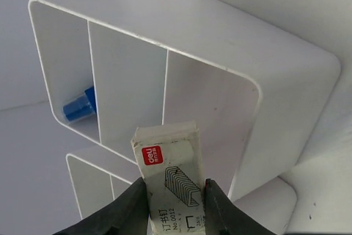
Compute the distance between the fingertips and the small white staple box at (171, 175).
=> 1.8 cm
